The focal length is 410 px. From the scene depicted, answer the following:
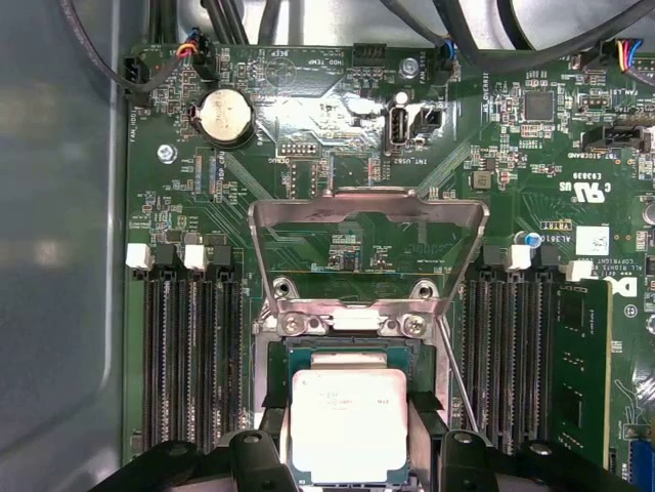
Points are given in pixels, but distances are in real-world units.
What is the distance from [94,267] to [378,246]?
0.106 m

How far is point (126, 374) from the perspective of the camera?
160mm

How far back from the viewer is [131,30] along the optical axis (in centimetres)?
16.4

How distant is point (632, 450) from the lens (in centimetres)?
16.0

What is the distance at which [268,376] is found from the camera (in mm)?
160

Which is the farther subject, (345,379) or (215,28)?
(215,28)

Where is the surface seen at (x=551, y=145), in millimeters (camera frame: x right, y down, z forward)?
(90, -42, 161)

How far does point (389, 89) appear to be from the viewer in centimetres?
16.1

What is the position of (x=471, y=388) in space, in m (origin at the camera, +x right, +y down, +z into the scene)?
(0.057, 0.055, 0.160)

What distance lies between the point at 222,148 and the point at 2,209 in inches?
3.04

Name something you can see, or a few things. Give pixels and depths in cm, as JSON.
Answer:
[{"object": "coin battery", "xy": [223, 115], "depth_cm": 15.6}, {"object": "cpu", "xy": [348, 424], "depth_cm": 14.9}, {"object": "motherboard", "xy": [308, 114], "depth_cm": 16.1}]

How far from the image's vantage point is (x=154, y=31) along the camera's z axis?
175 mm

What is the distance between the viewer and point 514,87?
16.1cm

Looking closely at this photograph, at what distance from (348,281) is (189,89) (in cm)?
9.9

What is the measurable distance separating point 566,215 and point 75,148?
183 millimetres

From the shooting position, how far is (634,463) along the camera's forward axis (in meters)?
0.160
